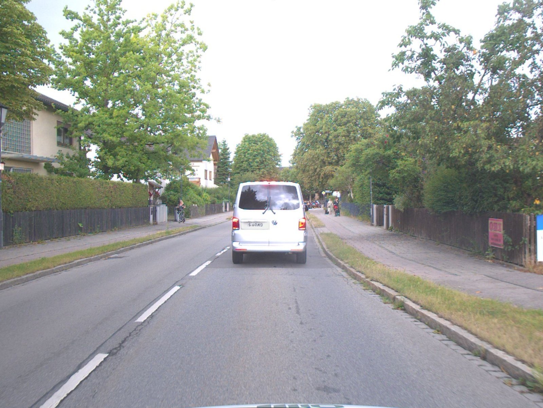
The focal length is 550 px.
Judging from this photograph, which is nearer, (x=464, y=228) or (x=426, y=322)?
(x=426, y=322)

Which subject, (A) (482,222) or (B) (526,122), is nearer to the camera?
(B) (526,122)

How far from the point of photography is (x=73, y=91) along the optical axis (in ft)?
103

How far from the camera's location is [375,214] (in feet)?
99.8

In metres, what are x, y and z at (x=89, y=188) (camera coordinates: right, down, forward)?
(-7.80, -0.63, 23.49)

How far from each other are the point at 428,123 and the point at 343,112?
4981cm

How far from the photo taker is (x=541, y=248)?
1053 cm

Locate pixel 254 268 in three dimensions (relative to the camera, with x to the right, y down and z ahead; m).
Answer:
(-0.38, 1.41, 12.59)

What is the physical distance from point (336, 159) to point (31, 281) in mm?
54914

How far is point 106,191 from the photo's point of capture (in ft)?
83.6

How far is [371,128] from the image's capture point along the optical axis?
62.6 m

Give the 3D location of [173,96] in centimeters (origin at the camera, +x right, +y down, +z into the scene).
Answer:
(-518, -544, 2911)

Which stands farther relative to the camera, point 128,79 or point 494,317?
point 128,79

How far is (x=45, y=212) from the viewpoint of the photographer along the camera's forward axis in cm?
1953

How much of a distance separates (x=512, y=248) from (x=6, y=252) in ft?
44.1

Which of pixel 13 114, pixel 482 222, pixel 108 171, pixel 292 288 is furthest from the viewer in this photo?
pixel 108 171

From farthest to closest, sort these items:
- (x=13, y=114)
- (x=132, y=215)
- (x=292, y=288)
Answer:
(x=132, y=215) → (x=13, y=114) → (x=292, y=288)

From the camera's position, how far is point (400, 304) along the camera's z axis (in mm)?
8109

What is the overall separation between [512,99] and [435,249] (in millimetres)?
4921

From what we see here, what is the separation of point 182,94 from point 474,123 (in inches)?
885

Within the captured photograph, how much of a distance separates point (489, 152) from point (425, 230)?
815 centimetres

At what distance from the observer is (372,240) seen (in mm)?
19374

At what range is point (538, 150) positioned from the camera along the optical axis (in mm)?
11104
